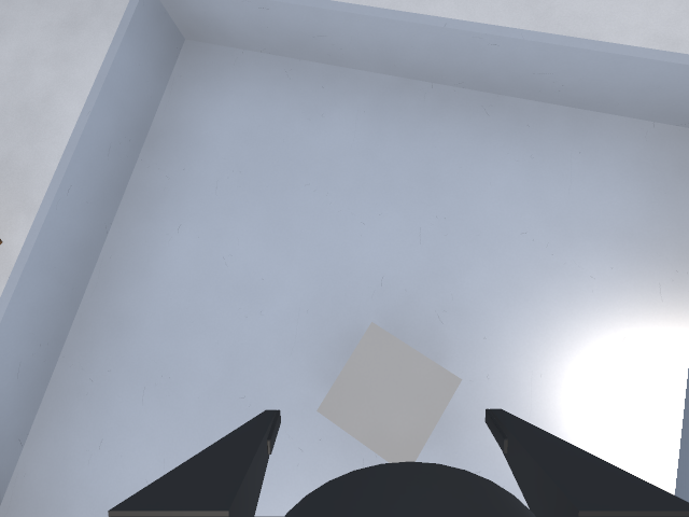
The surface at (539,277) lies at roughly 0.16 metres from the camera.
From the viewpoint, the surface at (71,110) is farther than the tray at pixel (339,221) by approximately 0.03 metres.
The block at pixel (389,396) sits 0.12 metres from the camera.
